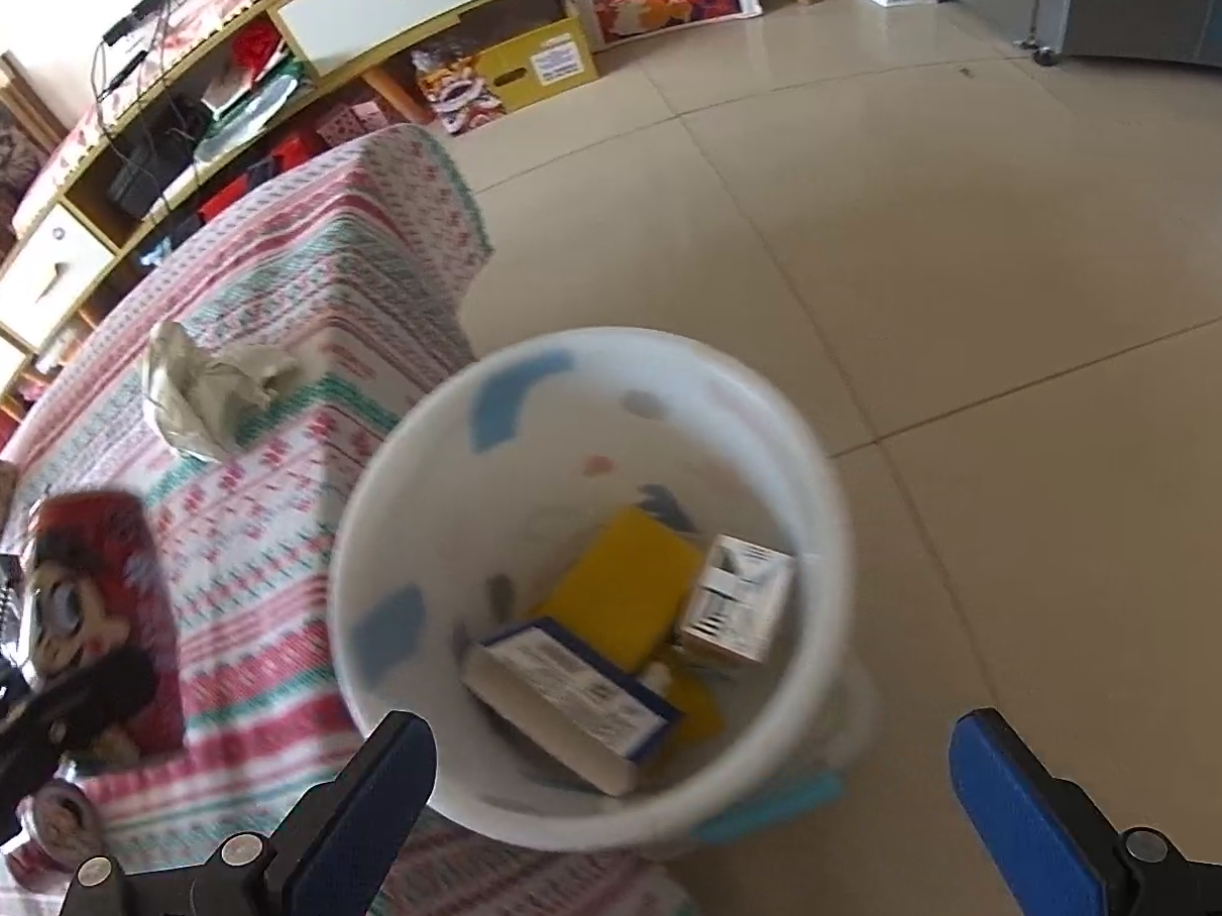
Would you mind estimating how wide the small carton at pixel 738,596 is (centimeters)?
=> approx. 3.8 cm
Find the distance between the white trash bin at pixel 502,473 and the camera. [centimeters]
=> approx. 28.0 cm
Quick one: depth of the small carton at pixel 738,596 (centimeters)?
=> approx. 25.1 cm
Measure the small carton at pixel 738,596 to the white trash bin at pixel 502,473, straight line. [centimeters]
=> approx. 12.4 cm
